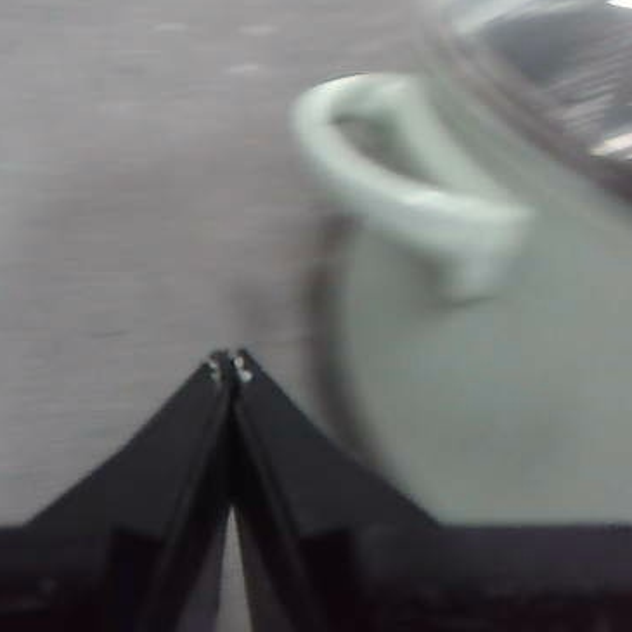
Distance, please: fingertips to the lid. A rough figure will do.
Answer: 25 centimetres
